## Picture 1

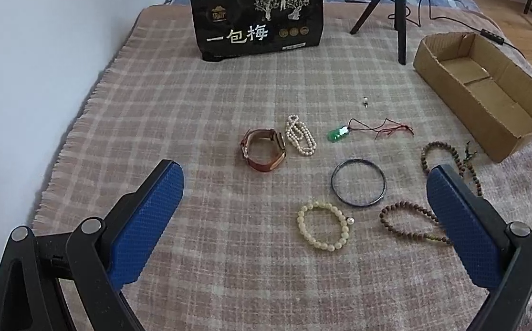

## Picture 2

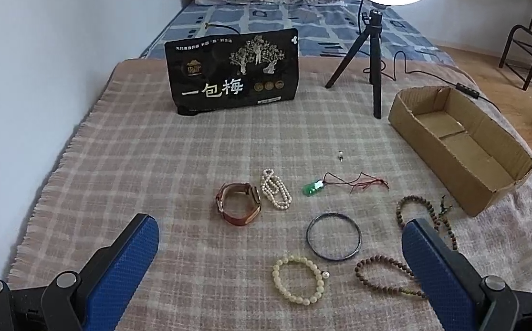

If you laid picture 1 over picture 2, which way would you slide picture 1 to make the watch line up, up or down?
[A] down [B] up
[A]
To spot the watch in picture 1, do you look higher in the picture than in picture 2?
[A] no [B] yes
[B]
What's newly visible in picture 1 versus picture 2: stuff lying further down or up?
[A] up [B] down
[B]
